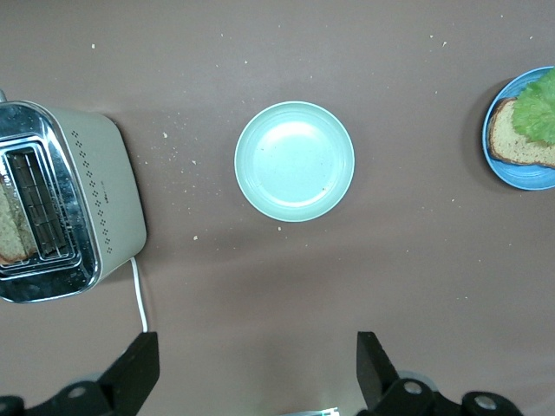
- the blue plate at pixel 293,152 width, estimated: 8 inches
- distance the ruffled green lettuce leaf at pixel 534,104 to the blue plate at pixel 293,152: 15 inches
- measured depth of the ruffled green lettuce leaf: 21 inches
